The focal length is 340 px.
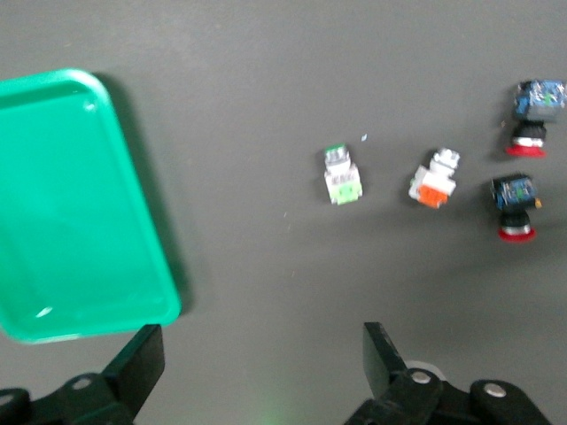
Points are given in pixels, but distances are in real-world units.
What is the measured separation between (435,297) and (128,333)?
44.7 cm

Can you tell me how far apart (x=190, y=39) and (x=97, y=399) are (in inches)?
14.21

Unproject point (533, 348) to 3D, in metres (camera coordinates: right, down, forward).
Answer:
(0.359, 0.192, 0.493)

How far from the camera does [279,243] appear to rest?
44.5 cm

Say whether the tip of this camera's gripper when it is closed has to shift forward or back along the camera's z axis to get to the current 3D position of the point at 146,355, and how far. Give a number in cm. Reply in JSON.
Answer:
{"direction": "back", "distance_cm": 3.1}

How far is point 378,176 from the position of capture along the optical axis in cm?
40.9

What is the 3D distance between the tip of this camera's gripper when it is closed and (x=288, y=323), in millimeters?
341

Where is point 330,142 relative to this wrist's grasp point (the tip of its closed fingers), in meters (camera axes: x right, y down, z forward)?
(0.062, -0.148, 0.232)

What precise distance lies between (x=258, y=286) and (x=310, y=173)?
0.568 feet

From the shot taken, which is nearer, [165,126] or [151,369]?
[151,369]

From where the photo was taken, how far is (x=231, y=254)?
1.489 ft

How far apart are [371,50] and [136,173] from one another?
0.303 metres

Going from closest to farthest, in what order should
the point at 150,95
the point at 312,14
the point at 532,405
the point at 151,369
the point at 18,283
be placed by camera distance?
the point at 532,405, the point at 151,369, the point at 312,14, the point at 150,95, the point at 18,283

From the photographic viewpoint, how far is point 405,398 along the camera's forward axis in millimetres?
95

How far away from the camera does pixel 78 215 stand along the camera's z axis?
1.441 feet

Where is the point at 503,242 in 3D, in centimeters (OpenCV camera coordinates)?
(27.7, 3.3, 43.4)

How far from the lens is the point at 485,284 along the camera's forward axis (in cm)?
45.7

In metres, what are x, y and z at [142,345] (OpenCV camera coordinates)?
(-0.055, 0.049, 0.129)

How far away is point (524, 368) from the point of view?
0.508 m

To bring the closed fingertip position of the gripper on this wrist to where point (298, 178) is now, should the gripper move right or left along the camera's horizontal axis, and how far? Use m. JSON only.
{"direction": "right", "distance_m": 0.025}

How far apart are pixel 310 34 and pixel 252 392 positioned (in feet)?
1.685

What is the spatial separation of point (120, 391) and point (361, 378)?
0.485 metres

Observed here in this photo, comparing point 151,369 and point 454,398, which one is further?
point 151,369

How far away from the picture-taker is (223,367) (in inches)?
20.75

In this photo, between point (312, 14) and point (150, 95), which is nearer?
point (312, 14)

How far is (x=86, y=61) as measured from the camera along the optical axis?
1.224ft

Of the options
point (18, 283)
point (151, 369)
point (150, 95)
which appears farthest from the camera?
point (18, 283)
